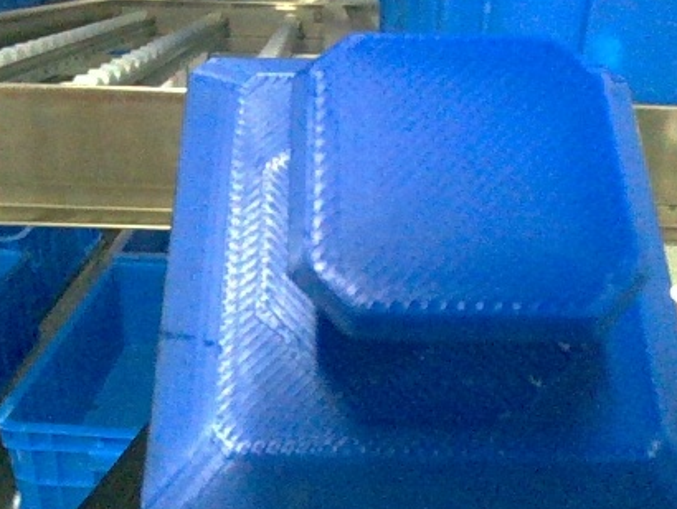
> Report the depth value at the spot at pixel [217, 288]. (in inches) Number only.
2.5
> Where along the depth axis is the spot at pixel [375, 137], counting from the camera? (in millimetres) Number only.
60
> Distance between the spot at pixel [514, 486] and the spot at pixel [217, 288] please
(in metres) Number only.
0.033
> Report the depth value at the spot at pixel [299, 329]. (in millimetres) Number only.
62
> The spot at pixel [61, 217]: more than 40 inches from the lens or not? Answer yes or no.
no
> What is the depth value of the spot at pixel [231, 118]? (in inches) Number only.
2.6
